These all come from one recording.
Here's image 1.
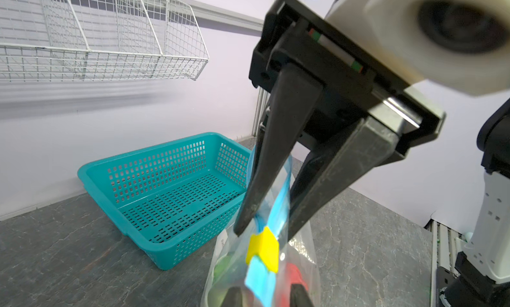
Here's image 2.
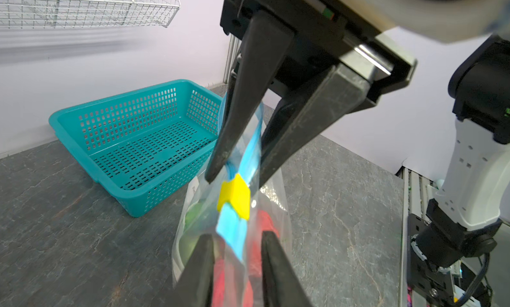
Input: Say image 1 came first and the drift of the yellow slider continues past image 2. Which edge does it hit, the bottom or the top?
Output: the top
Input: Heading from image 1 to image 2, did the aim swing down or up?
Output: down
